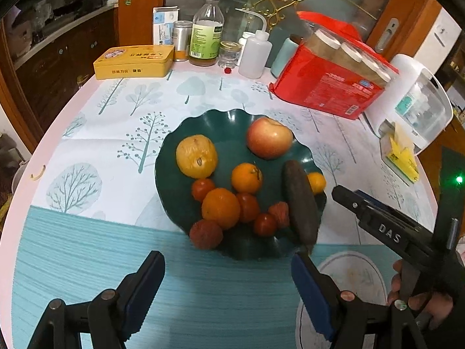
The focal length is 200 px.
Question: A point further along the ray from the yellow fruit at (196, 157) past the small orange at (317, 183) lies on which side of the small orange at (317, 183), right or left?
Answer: right

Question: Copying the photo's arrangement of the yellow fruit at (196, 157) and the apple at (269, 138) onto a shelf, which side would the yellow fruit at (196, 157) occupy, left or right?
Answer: left

